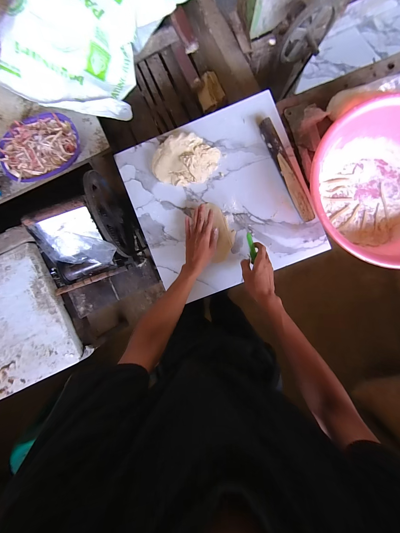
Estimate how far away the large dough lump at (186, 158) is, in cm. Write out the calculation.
Edges: (152, 158), (220, 158)
True size ~ 19.2 cm
Size in the image = 220 - 152 = 68 px
Focal length ~ 220 px
Depth = focal length * true size / size in the image = 220 * 19.2 / 68 = 62.1 cm
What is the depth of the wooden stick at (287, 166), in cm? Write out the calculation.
Edges: (264, 118), (312, 220)
True size ~ 32.0 cm
Size in the image = sqrt((312 - 264)**2 + (220 - 118)**2) = 113 px
Depth = focal length * true size / size in the image = 220 * 32.0 / 113 = 62.3 cm
